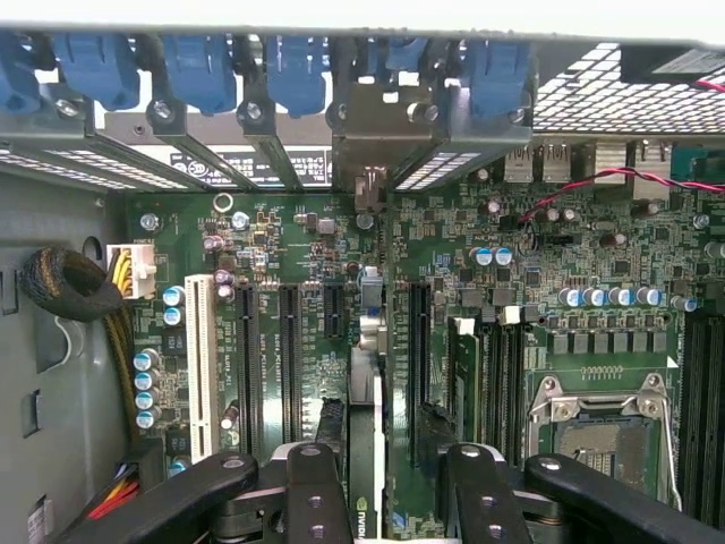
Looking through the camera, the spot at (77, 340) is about 17 centimetres away.
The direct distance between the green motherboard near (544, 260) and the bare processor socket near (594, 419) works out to 9 centimetres.
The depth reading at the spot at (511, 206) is 22 centimetres.
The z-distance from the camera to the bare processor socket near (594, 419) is 23 centimetres.
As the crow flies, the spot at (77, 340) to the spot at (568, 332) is 22 centimetres.
